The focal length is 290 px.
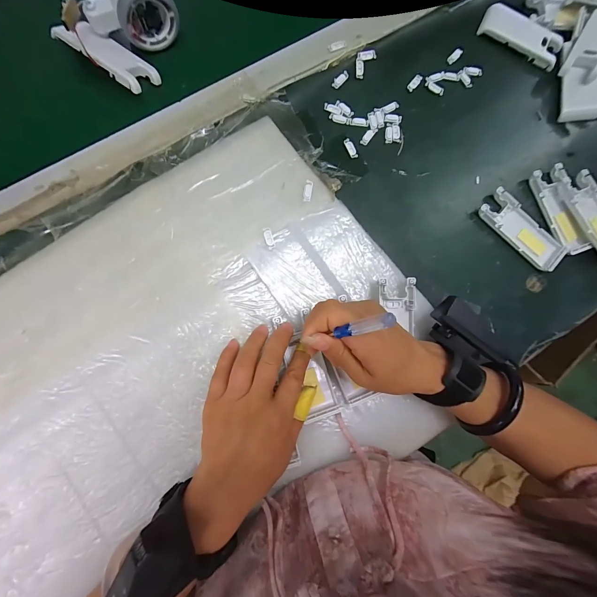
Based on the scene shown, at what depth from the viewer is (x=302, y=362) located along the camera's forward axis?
27.3cm

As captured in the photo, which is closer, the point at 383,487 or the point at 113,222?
the point at 383,487

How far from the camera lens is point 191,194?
0.988 feet

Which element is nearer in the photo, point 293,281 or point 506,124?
point 293,281

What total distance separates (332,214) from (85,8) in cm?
31.3

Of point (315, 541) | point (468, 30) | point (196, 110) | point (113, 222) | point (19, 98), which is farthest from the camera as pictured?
point (19, 98)

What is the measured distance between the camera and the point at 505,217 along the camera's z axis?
34.6cm

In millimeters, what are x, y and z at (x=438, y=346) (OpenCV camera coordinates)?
(130, 44, 275)

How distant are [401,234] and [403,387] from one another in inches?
6.83

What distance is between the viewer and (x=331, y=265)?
0.311m

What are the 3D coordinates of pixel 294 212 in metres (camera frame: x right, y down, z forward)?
(-0.004, -0.092, 0.311)

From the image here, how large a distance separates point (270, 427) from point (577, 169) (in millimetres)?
456

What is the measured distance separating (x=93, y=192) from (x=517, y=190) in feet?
1.567

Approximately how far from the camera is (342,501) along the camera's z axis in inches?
9.51

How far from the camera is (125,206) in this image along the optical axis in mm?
291

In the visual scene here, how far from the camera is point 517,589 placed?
165 millimetres

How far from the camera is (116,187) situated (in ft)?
0.961

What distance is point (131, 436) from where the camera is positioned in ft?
0.906

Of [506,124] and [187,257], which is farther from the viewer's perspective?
[506,124]

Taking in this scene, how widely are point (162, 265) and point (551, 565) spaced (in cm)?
36.2

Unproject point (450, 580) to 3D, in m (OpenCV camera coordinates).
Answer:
(0.094, 0.176, 0.184)

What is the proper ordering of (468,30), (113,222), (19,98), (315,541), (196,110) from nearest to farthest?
(315,541)
(113,222)
(196,110)
(468,30)
(19,98)

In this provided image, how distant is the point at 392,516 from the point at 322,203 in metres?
0.283
